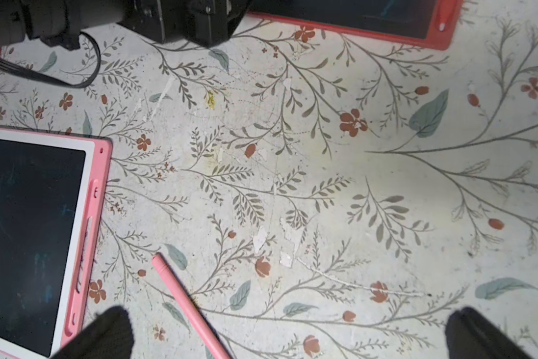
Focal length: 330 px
Exercise: find the lateral displacement from the fingertips to the writing tablet at <0, 215>. Give it in cm. Answer: left by 28.8cm
Approach-axis distance from fingertips to the writing tablet at <0, 215>, please. Give it in cm. Answer: 19.1cm
